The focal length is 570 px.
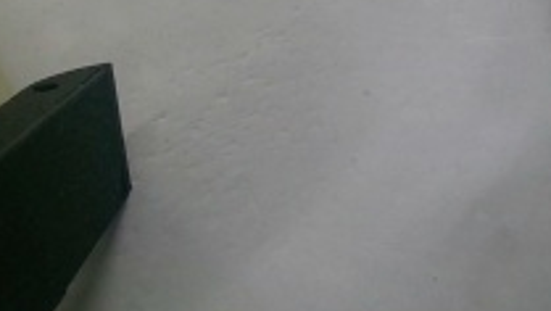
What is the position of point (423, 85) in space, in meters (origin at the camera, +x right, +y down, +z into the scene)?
(0.028, -0.013, 0.104)

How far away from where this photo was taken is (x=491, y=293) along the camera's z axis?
9.1cm

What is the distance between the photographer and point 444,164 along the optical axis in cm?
9.9

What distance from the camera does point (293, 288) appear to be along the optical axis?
0.095 metres

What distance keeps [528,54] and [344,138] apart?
4.0 centimetres

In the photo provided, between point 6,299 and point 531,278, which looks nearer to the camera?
point 6,299

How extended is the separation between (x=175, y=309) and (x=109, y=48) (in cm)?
5.1

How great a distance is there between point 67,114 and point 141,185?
27 millimetres

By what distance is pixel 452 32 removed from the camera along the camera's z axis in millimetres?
107

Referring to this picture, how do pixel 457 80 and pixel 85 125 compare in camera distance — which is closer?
pixel 85 125

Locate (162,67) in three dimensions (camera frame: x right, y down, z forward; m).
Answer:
(-0.021, -0.017, 0.111)

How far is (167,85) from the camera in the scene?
110 millimetres

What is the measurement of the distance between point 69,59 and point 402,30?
6.4 cm

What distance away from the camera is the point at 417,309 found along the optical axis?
0.091 meters

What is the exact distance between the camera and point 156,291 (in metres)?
0.097

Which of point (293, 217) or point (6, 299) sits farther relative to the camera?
point (293, 217)

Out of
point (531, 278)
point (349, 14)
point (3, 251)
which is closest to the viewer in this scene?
point (3, 251)

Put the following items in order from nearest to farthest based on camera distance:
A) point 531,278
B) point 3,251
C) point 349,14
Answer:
point 3,251
point 531,278
point 349,14

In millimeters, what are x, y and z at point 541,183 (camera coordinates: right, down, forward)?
(46, 5, 96)

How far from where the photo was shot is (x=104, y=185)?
88 mm

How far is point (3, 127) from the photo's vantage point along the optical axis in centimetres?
7.4

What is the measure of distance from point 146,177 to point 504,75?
0.068 metres
